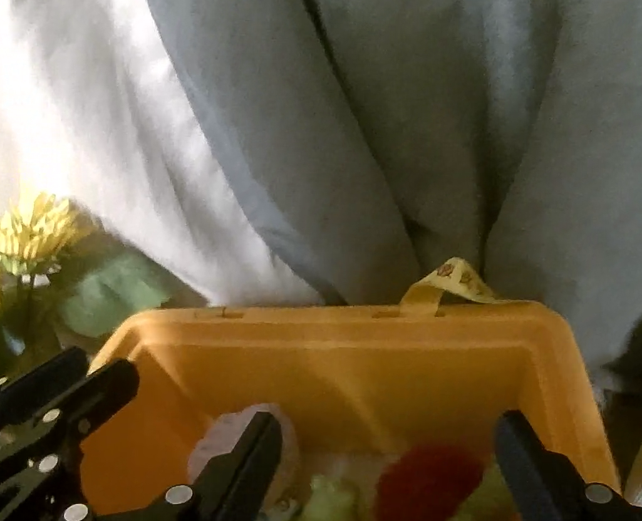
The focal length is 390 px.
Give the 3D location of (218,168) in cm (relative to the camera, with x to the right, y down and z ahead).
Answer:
(-8.8, -7.9, 31.5)

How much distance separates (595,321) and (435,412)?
0.120m

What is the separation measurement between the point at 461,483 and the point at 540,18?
266mm

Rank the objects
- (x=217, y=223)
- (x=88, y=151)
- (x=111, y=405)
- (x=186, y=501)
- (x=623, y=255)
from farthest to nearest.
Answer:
(x=217, y=223)
(x=88, y=151)
(x=623, y=255)
(x=111, y=405)
(x=186, y=501)

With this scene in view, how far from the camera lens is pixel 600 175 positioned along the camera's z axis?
0.458ft

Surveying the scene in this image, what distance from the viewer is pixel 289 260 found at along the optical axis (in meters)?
0.350

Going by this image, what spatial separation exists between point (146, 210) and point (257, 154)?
0.352 feet

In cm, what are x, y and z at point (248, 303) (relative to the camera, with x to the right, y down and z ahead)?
(-6.2, 3.5, 32.5)

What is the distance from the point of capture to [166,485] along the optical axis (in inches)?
9.56

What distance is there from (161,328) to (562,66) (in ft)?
0.904

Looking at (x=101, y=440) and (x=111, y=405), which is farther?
(x=101, y=440)

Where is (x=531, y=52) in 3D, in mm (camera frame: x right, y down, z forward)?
(112, -125, 174)

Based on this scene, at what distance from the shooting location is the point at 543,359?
166mm

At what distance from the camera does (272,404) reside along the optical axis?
25.4cm

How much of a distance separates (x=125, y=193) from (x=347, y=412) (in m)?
0.223

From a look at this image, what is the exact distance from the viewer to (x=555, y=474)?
6.6 cm

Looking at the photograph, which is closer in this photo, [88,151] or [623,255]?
[623,255]

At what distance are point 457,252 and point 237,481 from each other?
20.8 centimetres

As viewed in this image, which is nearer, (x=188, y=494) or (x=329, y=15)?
(x=188, y=494)

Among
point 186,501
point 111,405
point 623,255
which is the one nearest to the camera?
point 186,501

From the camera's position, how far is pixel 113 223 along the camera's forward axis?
0.275m

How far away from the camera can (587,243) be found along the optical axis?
6.54 inches

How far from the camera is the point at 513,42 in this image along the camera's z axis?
173 mm
